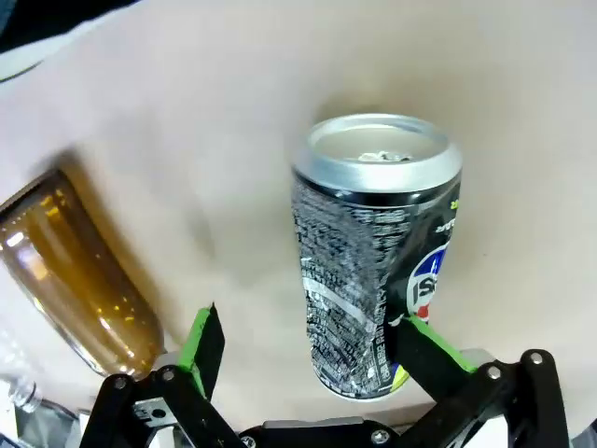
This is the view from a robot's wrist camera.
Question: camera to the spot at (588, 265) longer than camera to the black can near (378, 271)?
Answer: Yes

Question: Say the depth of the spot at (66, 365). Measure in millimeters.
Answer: Maybe 269 mm.

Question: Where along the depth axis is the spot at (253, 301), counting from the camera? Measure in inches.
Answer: 7.0 in or so.

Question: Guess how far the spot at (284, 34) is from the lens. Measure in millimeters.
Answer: Estimated at 102 mm.

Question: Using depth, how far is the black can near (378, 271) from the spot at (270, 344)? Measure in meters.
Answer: ~0.121 m

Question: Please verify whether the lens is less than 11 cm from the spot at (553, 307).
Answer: No

